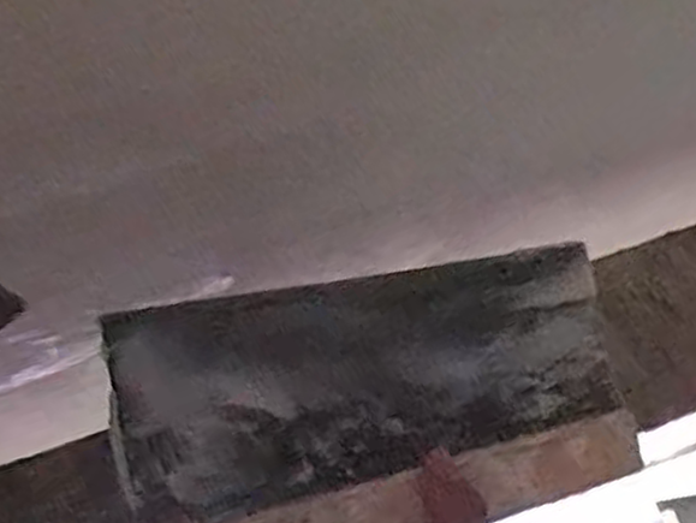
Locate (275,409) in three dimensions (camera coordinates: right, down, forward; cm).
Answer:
(-2.9, 5.9, 35.3)

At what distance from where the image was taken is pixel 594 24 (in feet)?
2.220

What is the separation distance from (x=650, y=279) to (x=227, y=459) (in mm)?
519

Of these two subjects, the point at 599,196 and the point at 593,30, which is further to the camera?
the point at 599,196

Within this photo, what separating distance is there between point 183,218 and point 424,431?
1.129 ft

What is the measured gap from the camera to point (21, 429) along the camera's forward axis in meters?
0.921

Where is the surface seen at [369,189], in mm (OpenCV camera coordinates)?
(17, -56, 707)

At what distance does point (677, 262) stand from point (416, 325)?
44.6 centimetres

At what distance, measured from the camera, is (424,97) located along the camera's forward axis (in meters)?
0.651

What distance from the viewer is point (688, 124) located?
2.928 feet

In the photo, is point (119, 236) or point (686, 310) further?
point (686, 310)

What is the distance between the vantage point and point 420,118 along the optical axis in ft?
2.195

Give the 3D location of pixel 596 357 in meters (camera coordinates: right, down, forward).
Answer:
(0.123, 0.048, 0.444)

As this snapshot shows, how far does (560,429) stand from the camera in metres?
0.411

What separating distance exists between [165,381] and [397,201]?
0.425 metres

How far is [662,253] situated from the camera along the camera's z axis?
764 millimetres

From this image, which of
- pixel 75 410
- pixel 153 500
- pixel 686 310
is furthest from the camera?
pixel 75 410

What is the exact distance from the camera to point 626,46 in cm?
71.9

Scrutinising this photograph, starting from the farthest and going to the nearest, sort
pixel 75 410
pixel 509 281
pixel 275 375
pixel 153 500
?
pixel 75 410
pixel 509 281
pixel 275 375
pixel 153 500

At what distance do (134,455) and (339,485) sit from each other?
0.277 ft

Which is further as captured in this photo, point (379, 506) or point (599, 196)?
point (599, 196)

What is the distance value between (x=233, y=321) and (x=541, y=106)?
448mm

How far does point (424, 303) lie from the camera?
0.397m
